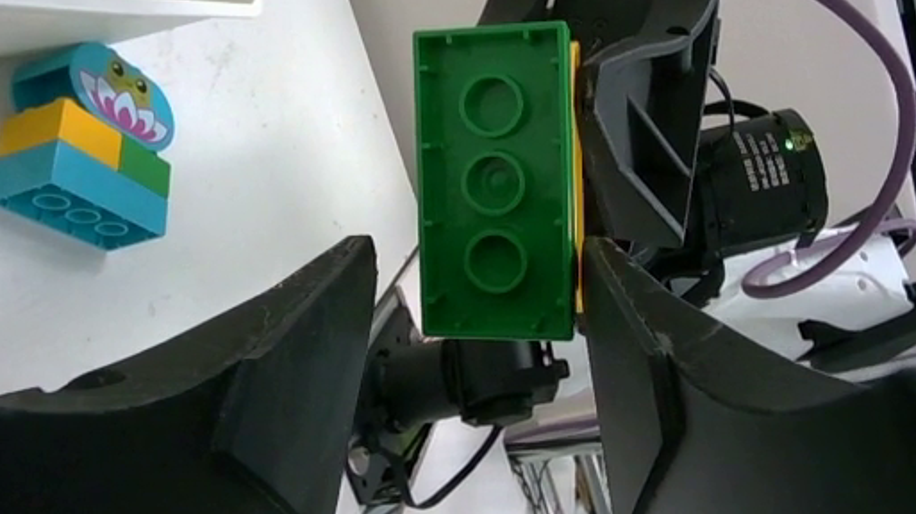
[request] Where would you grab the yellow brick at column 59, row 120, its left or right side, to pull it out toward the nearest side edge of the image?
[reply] left
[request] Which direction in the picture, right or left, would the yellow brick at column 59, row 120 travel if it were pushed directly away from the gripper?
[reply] left
